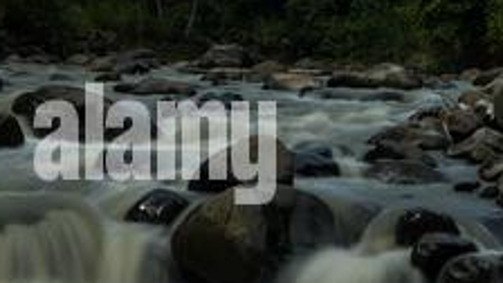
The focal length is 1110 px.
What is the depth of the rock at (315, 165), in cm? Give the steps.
Edges: (295, 165), (339, 165)
Physical size ≈ 36.2 cm
Apparent size = 339 − 295 = 44 px
Distance from the camera = focal length × physical size ÷ apparent size = 1110 × 36.2 ÷ 44 = 913.2 cm
